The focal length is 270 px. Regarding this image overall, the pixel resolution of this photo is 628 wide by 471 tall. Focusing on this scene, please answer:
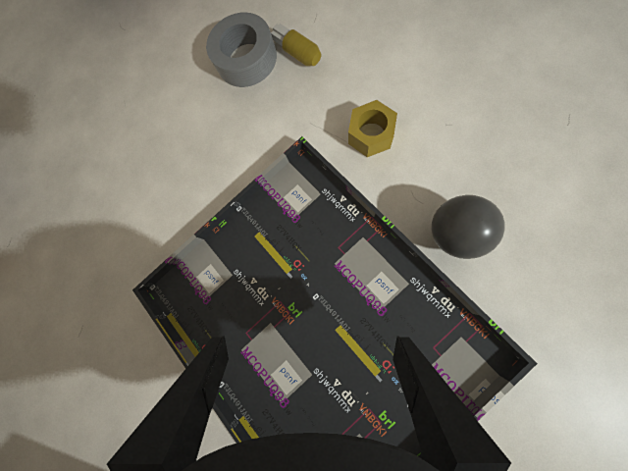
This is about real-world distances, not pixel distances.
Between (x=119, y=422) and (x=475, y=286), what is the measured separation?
10.59 inches

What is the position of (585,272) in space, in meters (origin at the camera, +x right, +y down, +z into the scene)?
(0.174, 0.024, 0.172)

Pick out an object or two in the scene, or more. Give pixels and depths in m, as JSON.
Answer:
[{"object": "plug", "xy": [296, 45], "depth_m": 0.215}, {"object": "nut", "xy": [372, 117], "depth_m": 0.202}, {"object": "tray", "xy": [322, 311], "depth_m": 0.186}, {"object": "ball", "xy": [467, 227], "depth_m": 0.150}]

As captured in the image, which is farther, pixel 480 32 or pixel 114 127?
pixel 114 127

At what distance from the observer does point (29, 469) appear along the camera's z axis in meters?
0.20

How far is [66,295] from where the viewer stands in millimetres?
218

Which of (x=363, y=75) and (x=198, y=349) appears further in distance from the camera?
(x=363, y=75)

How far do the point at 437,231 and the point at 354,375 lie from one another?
10.7 cm

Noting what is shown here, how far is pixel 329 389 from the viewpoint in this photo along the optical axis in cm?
17.7

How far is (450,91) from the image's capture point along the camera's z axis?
0.675ft

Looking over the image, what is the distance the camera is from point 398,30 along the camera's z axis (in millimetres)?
221

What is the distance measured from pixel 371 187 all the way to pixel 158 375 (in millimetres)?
209

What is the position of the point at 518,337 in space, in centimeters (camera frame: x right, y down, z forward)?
(13.0, 6.5, 17.0)

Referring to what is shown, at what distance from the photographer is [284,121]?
22.0 centimetres

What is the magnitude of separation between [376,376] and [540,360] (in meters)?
0.10

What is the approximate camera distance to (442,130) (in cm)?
20.1

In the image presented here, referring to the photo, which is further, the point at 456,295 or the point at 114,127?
the point at 114,127

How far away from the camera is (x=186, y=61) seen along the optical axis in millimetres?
244
